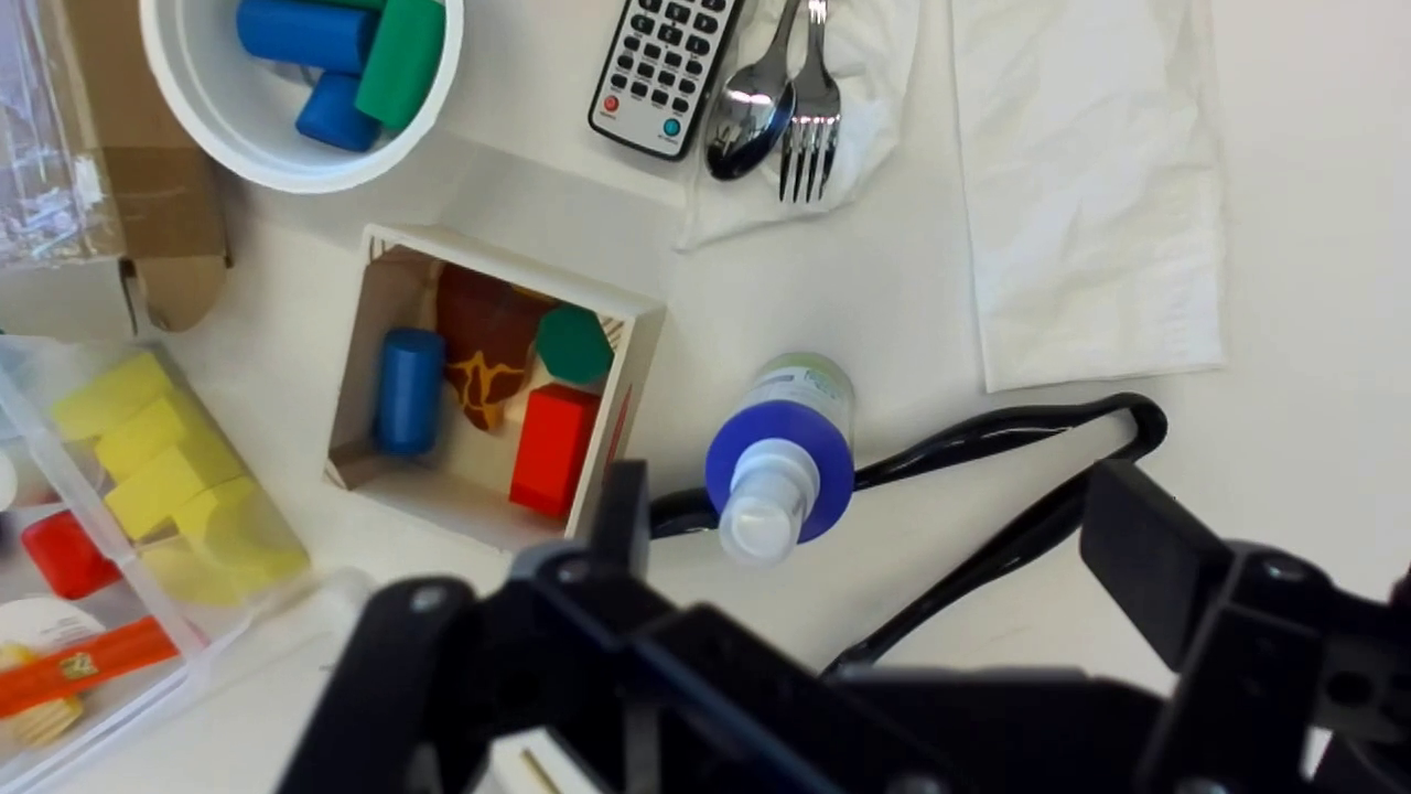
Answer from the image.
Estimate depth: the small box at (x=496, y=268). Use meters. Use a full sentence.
The range from the camera to the small box at (x=496, y=268) is 0.363 meters.
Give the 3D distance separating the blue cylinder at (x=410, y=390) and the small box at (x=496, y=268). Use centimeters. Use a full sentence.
Measured in 3D, the distance from the blue cylinder at (x=410, y=390) to the small box at (x=496, y=268) is 9.0 centimeters.
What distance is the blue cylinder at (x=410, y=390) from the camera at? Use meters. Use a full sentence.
The estimated depth of the blue cylinder at (x=410, y=390) from the camera is 0.408 meters.
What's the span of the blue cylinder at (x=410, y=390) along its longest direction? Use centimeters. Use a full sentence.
The maximum extent of the blue cylinder at (x=410, y=390) is roughly 6.8 centimeters.
